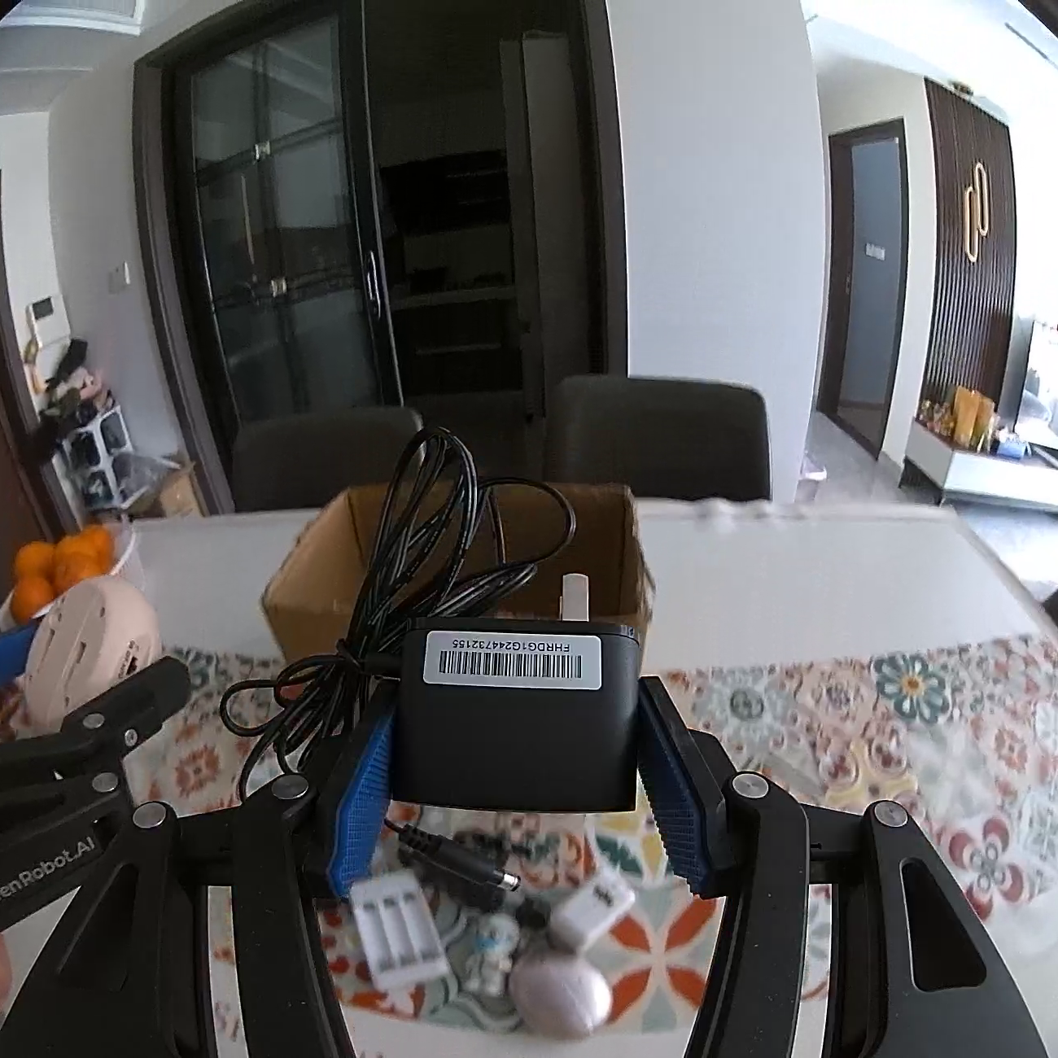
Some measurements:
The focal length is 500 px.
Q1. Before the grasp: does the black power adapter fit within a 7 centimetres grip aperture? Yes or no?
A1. Yes.

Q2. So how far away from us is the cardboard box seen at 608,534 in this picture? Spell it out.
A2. Thirty-eight centimetres.

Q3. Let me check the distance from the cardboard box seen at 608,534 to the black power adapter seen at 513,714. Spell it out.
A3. Thirty centimetres.

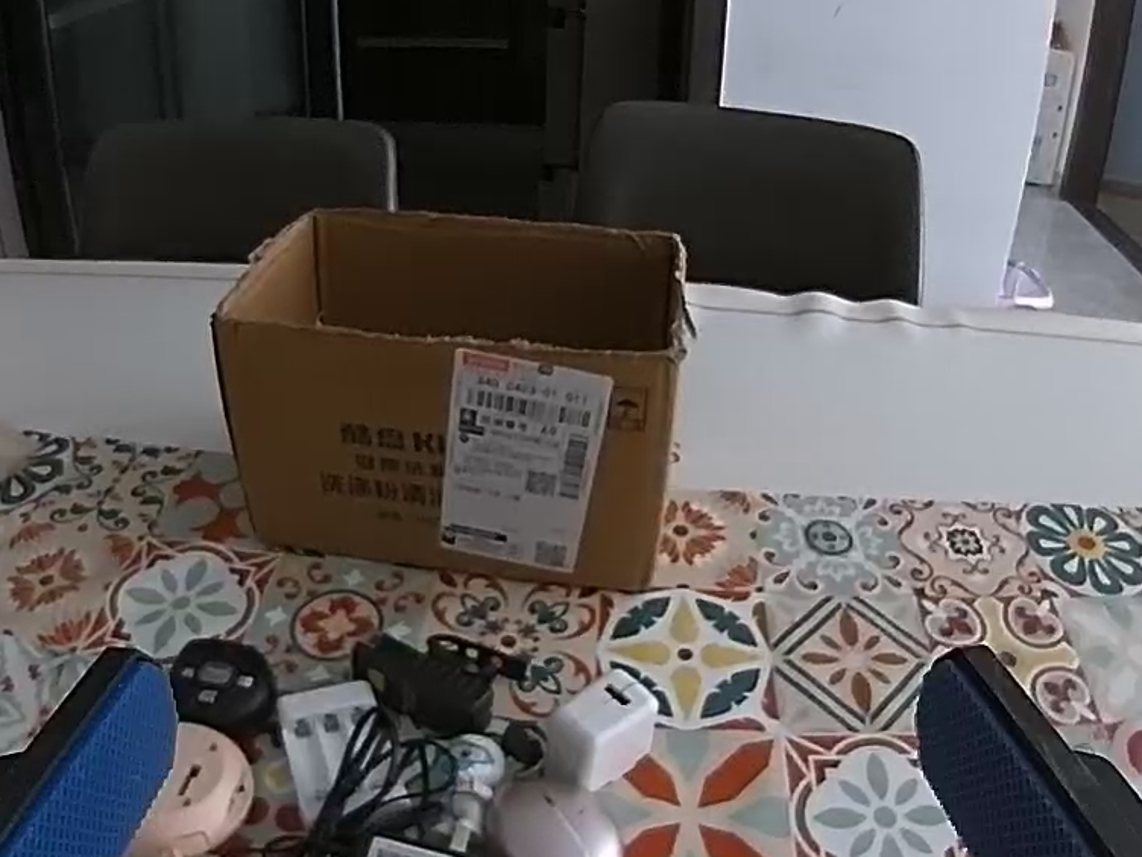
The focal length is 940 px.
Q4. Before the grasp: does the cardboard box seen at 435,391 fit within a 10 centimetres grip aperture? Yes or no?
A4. No.

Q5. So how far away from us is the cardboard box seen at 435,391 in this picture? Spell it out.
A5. Forty-five centimetres.

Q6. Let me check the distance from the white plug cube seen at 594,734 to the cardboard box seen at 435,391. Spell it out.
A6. Eighteen centimetres.

